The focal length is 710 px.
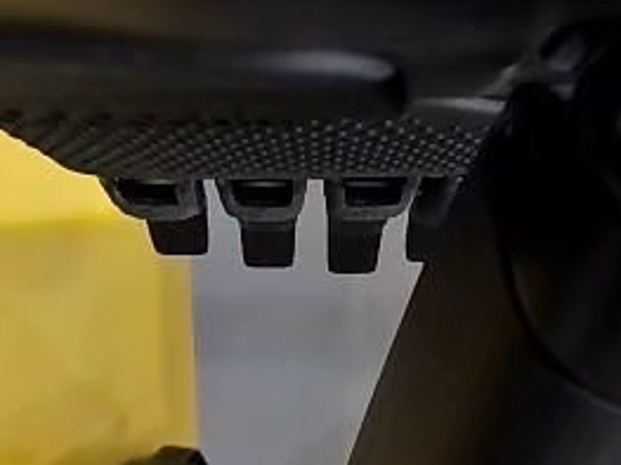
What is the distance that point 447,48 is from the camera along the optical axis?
0.173 ft

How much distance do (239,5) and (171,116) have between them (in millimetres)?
23

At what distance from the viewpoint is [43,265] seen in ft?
0.82

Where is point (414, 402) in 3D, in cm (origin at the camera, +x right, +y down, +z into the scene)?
(0.9, 1.5, 6.2)

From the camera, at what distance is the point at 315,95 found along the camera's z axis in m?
0.06

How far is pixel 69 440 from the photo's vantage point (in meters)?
0.26

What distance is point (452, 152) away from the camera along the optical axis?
77mm

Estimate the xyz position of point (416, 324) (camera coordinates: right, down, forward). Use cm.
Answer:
(1.0, 0.9, 6.5)

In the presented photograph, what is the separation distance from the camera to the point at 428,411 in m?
0.06

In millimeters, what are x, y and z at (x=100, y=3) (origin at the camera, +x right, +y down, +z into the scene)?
(-15, -16, 52)

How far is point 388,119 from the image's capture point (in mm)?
67

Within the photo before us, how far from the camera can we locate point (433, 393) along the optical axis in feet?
0.20

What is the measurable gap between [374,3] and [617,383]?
31 millimetres

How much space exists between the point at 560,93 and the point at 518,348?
0.067ft

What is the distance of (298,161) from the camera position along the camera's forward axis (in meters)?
0.09

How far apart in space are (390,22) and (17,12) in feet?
0.09

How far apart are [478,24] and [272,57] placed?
1.5cm
